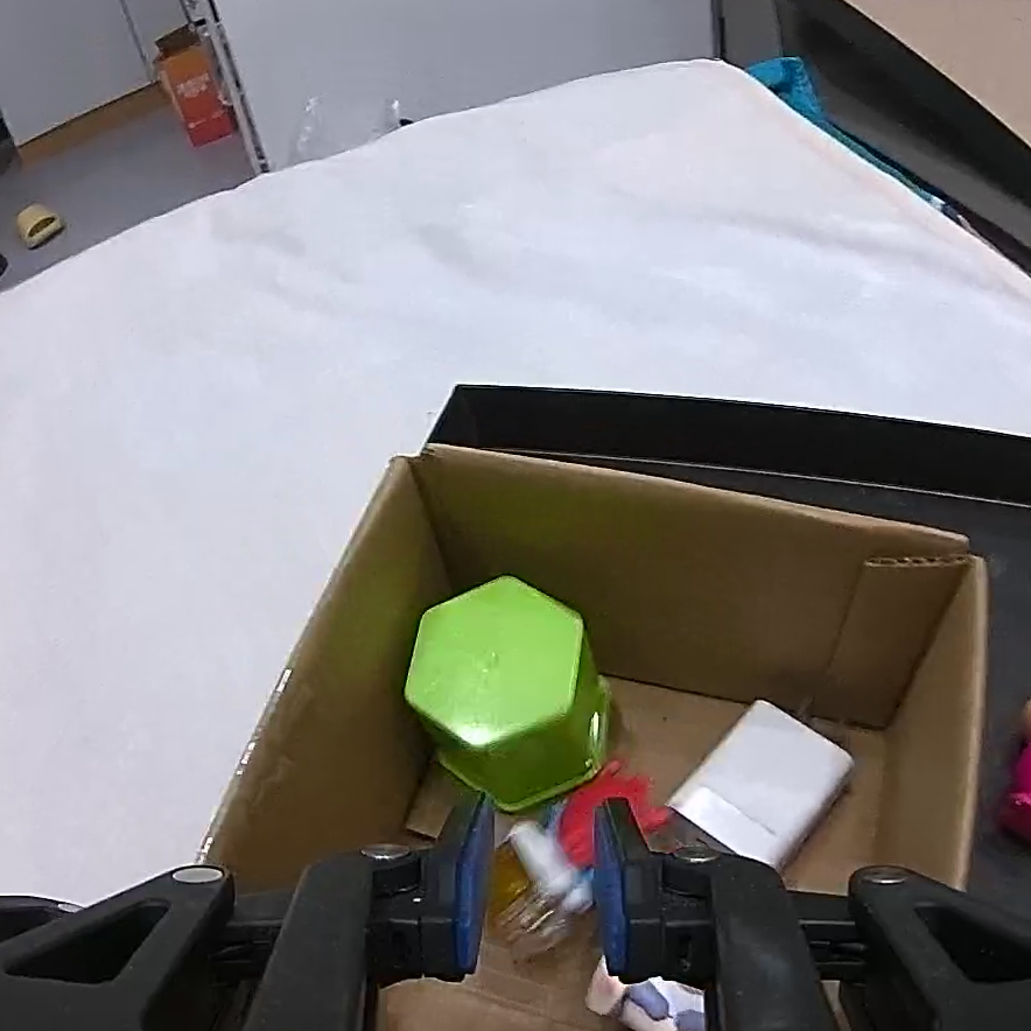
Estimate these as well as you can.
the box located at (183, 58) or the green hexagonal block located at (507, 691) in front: The green hexagonal block
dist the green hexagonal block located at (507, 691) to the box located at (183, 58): 221.6 cm
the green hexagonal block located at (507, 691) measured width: 4.8 cm
